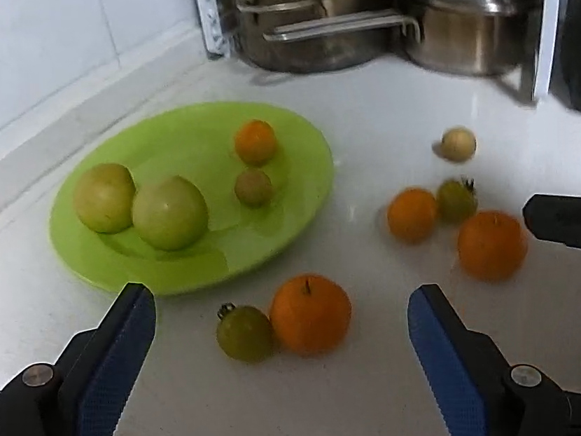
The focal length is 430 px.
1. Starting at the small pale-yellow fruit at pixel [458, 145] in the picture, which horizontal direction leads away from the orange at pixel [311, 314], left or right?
right
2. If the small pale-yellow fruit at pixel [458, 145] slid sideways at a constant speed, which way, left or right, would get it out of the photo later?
left
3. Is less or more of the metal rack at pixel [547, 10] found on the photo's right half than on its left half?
more
